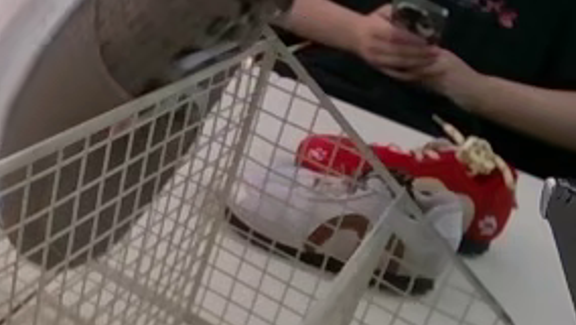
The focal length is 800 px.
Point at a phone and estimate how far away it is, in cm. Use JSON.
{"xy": [420, 17], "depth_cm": 102.3}
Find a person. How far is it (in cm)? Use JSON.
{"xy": [499, 1], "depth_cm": 119.5}
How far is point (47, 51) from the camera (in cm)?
25.1
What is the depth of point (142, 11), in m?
0.242
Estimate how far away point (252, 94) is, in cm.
34.3
